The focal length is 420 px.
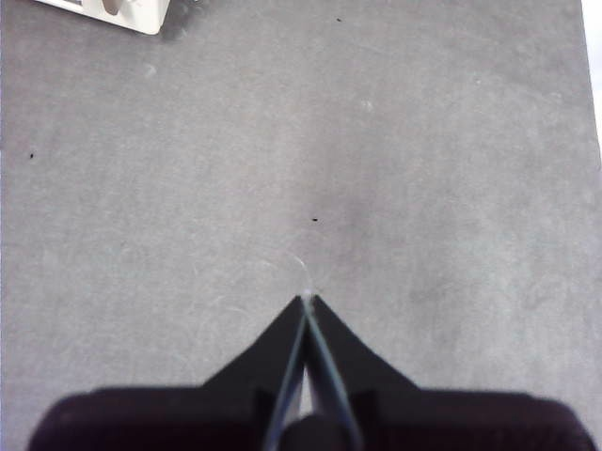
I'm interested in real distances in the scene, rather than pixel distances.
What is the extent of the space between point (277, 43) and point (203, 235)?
0.230 metres

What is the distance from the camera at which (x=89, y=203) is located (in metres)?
0.356

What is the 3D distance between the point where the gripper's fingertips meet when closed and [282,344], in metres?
0.038

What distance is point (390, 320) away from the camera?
0.412 meters

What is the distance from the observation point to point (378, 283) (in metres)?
0.419

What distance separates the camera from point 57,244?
13.38 inches

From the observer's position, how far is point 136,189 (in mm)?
371

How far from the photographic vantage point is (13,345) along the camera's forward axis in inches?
12.28

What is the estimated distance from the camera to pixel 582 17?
64.7 centimetres

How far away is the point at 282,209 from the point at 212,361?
0.492 feet

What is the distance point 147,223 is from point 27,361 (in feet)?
0.438

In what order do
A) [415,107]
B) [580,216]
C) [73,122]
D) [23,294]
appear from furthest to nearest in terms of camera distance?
[580,216] > [415,107] > [73,122] > [23,294]

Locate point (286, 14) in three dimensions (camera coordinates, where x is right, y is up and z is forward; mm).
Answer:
(-25, 235, 476)

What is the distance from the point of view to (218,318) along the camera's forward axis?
362mm

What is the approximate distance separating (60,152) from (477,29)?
518 millimetres

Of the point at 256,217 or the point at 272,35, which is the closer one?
the point at 256,217

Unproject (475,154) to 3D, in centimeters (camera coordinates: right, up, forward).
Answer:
(19.7, 8.2, 50.3)

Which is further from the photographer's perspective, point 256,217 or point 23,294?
point 256,217

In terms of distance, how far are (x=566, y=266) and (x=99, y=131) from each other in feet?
1.703

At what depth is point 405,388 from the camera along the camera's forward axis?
0.078 metres

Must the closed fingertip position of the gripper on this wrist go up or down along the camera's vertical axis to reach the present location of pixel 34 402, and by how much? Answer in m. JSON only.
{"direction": "down", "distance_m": 0.103}

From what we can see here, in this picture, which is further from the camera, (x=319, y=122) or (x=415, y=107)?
(x=415, y=107)

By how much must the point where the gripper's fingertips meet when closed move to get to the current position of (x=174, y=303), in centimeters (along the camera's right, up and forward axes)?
(-11.2, -4.0, 22.1)

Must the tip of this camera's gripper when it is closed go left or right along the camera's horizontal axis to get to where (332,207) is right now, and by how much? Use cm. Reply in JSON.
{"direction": "right", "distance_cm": 2.4}

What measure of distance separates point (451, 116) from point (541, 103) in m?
0.150

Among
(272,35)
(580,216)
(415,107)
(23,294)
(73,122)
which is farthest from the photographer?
(580,216)

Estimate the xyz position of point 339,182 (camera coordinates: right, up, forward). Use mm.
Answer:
(32, 43, 436)
